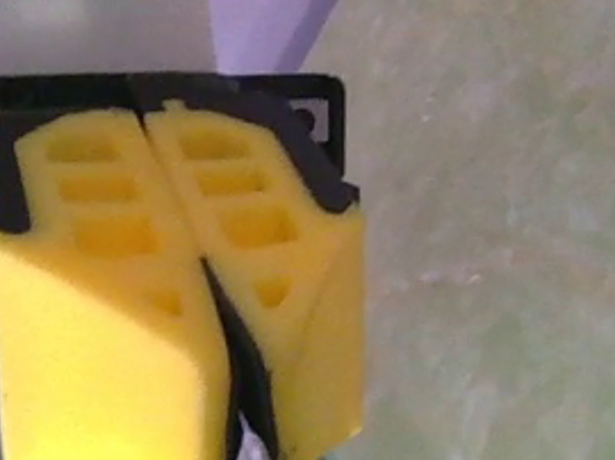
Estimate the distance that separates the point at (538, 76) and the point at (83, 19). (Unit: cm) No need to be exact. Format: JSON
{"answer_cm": 31}

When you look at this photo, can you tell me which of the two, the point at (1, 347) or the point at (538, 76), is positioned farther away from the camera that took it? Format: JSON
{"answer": "point at (538, 76)"}

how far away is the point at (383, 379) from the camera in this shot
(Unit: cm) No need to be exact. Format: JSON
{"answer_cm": 44}

